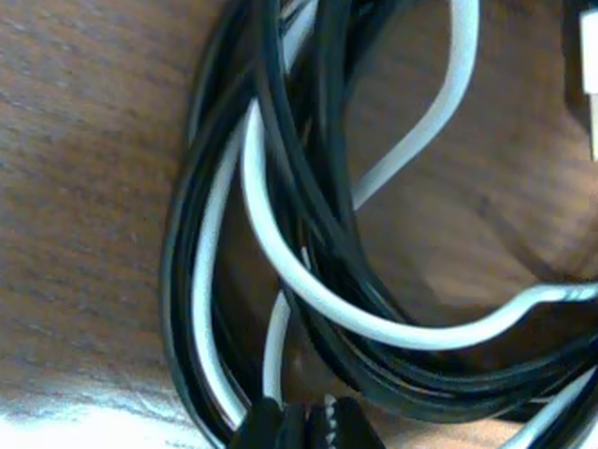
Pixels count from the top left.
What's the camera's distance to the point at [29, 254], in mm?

Looks like 90 millimetres.

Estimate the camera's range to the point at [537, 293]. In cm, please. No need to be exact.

Roughly 11 centimetres.

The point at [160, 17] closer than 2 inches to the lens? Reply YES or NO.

NO

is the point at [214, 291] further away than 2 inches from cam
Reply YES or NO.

YES

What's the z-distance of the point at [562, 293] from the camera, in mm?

113 millimetres, roughly.

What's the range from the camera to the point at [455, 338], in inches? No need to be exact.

I'd estimate 4 inches.

